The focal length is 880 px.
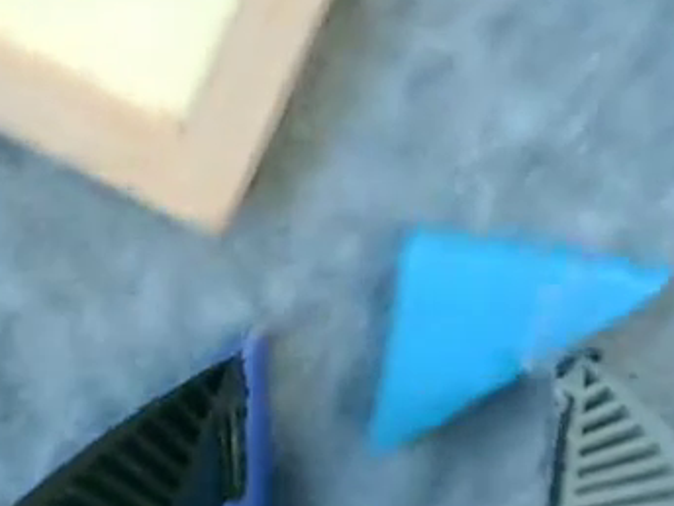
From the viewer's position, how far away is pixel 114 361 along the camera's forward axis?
0.459 feet

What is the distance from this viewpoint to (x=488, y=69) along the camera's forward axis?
0.120 meters

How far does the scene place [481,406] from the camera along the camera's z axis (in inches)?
5.32

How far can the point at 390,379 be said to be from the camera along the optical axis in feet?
0.423

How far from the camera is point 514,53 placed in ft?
0.390

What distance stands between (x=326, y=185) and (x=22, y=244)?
0.049m

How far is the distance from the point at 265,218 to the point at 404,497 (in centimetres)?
5.0

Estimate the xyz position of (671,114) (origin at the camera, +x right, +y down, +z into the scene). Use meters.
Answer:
(0.044, -0.018, 0.119)

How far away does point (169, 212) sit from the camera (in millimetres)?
122

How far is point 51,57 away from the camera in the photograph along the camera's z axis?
12.2 centimetres

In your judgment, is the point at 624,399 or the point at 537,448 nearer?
the point at 624,399

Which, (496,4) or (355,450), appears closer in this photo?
(496,4)

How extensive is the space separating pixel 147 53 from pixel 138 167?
0.016 meters

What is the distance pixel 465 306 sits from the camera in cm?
12.4

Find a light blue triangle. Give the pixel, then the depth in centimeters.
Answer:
[492,322], 12.4 centimeters

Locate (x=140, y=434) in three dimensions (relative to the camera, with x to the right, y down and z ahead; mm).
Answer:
(-24, 22, 107)

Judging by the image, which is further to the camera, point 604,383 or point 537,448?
point 537,448

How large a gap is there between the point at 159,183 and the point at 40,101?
0.020 meters
